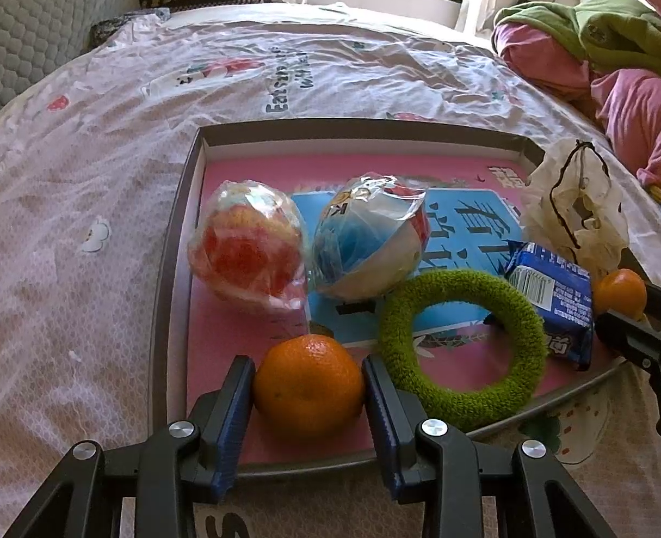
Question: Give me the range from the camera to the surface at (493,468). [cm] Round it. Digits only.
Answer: 7

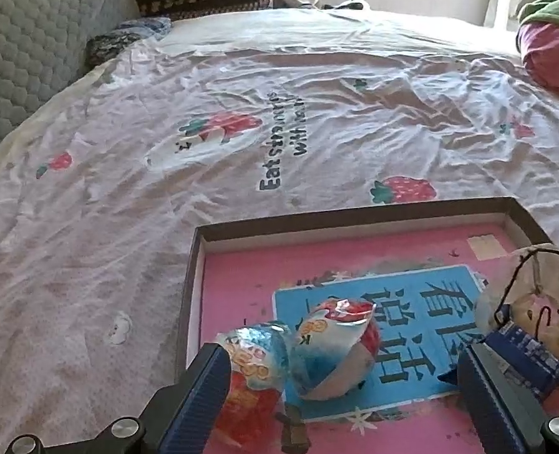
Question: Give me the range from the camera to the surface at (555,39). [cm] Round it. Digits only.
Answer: 66

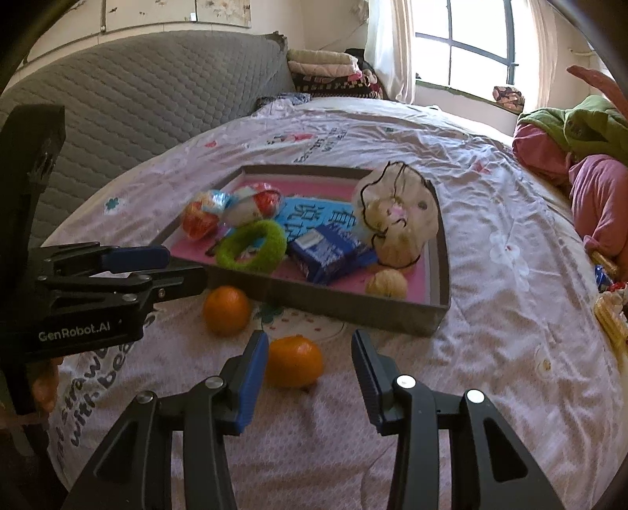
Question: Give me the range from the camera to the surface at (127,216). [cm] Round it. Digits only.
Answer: 34

